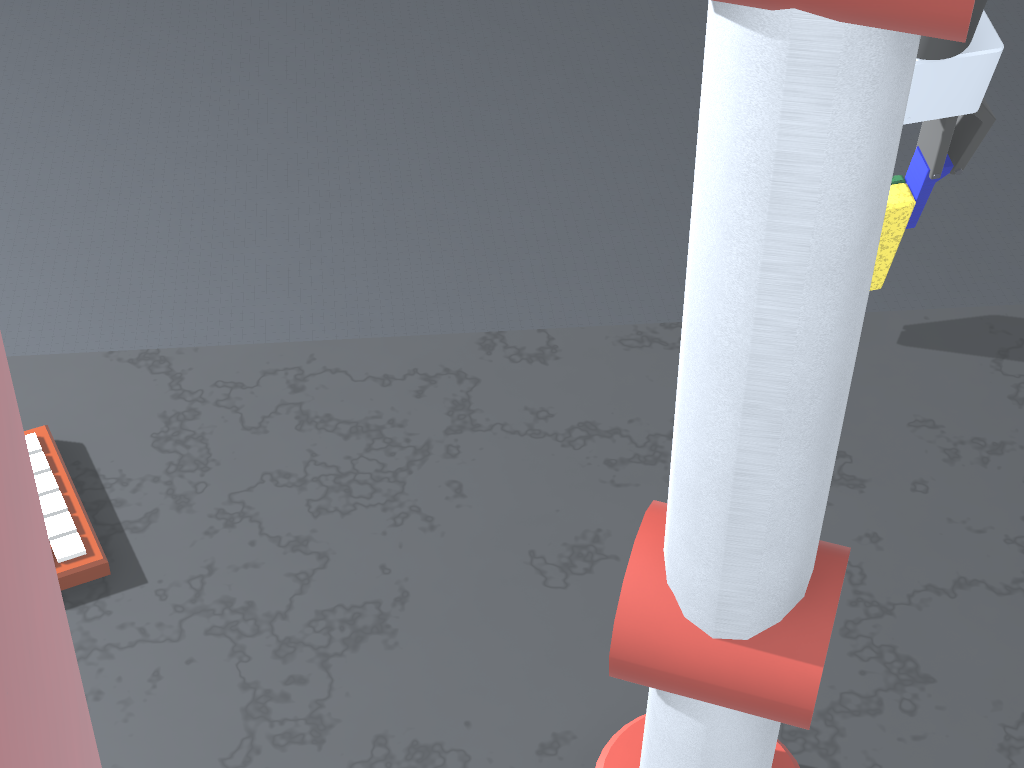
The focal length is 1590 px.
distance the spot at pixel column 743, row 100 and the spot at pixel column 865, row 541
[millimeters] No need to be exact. Roughly 536 millimeters in a straight line.
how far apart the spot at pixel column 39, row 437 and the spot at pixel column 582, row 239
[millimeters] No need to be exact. roughly 1644 millimeters
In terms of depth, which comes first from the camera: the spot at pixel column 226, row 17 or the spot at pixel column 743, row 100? Closer: the spot at pixel column 743, row 100
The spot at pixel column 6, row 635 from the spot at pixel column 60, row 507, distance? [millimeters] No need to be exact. About 533 millimeters apart.
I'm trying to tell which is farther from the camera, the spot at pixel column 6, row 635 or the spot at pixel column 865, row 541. The more distant is the spot at pixel column 865, row 541.
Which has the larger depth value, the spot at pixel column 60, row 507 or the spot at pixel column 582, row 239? It's the spot at pixel column 582, row 239.
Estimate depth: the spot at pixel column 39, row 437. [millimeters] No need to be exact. That's 973 millimeters.
